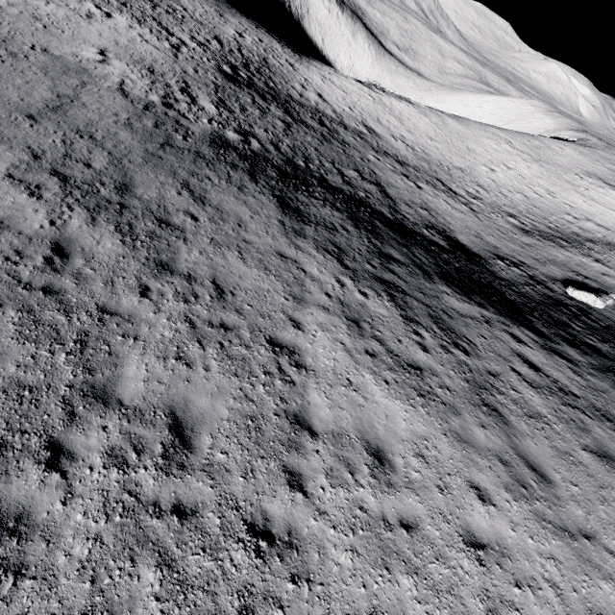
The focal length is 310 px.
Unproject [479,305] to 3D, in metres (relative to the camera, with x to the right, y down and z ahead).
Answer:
(7.20, -0.10, 12.83)

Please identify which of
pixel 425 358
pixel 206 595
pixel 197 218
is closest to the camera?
pixel 206 595

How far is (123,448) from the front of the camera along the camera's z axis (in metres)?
5.56

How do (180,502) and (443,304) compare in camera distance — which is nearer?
(180,502)

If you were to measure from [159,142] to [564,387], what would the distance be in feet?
60.5

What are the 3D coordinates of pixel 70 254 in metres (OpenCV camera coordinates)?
(-6.23, -1.40, 8.09)

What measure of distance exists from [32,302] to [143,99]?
1455 centimetres

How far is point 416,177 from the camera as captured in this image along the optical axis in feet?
88.0

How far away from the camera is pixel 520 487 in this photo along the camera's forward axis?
276 inches

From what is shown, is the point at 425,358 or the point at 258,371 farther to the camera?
the point at 425,358

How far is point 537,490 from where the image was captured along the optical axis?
279 inches

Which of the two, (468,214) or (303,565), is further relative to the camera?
(468,214)

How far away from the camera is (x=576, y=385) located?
10.2m

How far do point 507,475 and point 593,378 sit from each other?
6.62 meters

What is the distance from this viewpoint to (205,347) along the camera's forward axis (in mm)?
7488

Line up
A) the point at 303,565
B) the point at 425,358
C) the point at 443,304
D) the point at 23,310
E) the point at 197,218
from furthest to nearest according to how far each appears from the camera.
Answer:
the point at 443,304 → the point at 197,218 → the point at 425,358 → the point at 23,310 → the point at 303,565

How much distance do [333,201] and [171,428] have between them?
45.1 ft

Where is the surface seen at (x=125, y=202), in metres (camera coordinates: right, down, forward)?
(-6.07, -3.50, 10.24)

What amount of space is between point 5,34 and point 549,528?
93.8 feet

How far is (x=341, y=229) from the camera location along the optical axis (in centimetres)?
1426

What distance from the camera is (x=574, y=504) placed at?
23.1ft

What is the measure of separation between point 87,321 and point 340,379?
6.15 metres

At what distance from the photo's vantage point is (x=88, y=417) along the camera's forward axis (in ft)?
18.8
